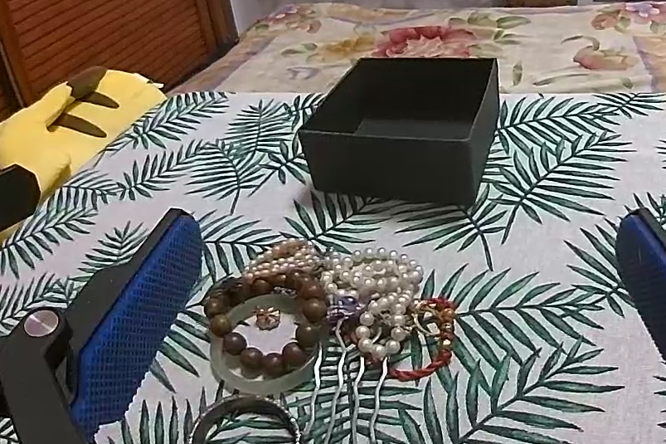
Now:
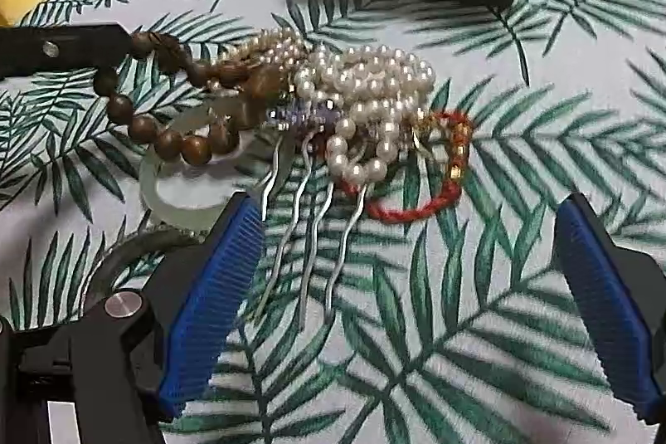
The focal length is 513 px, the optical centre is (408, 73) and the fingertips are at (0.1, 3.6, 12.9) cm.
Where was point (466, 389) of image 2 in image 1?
out of view
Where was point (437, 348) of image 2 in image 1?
out of view
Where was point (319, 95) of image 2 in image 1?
[341, 292]
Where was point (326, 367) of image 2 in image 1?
out of view
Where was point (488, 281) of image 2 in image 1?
[476, 410]
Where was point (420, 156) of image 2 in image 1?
[420, 332]
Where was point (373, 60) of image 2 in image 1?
[375, 261]
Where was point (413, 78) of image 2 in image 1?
[407, 274]
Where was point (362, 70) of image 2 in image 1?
[368, 270]
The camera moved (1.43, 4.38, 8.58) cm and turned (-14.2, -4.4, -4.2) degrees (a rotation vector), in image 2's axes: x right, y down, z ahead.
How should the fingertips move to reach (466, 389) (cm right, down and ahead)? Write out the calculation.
Same point in image 1: out of view, so can't triangulate
Estimated depth ≈ 12.6 cm
Right of the camera ≈ 1.7 cm
Down from the camera ≈ 9.0 cm
Offset = (right, down, depth) - fingertips = (1.7, 9.0, 12.6) - (0.1, 3.6, 12.9) = (1.6, 5.4, -0.3) cm
Between the fingers? no
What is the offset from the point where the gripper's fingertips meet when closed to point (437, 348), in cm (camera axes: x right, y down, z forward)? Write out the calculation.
Same point in image 1: out of view, so can't triangulate
Estimated depth ≈ 13.8 cm
Right of the camera ≈ 0.9 cm
Down from the camera ≈ 8.2 cm
Offset = (right, down, depth) - fingertips = (0.9, 8.2, 13.8) - (0.1, 3.6, 12.9) = (0.8, 4.6, 0.9) cm
Between the fingers? no
